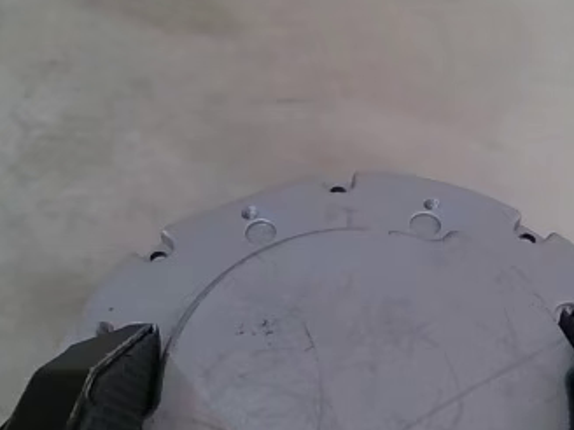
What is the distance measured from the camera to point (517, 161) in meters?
0.174

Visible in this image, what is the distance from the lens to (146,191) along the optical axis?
162 mm

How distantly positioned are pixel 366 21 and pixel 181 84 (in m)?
0.057

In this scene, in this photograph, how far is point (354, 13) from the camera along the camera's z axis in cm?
20.4

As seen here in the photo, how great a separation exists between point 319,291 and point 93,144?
0.089 m

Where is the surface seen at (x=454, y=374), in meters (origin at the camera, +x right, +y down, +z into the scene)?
(0.023, 0.022, 0.094)

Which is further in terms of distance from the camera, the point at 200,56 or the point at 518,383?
the point at 200,56

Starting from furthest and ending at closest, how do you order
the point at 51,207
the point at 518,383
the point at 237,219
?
the point at 51,207
the point at 237,219
the point at 518,383

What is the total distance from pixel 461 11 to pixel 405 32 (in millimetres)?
20

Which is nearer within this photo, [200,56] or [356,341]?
[356,341]

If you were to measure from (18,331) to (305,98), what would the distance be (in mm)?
92

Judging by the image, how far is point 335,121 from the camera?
0.589 feet

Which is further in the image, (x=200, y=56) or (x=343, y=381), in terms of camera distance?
(x=200, y=56)

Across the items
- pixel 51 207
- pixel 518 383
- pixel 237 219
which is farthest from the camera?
pixel 51 207

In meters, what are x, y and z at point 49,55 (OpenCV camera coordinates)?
(-0.062, -0.042, 0.187)

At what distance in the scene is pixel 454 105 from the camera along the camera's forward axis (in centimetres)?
18.4

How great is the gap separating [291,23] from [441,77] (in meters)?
0.045

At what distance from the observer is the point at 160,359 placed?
0.320 ft

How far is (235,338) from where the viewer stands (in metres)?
0.098

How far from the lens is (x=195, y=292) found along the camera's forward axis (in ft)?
0.348

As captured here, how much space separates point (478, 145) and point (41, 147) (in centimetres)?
10.7

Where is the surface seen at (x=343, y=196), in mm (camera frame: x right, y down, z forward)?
(10, -3, 118)

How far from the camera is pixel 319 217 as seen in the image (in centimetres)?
11.4
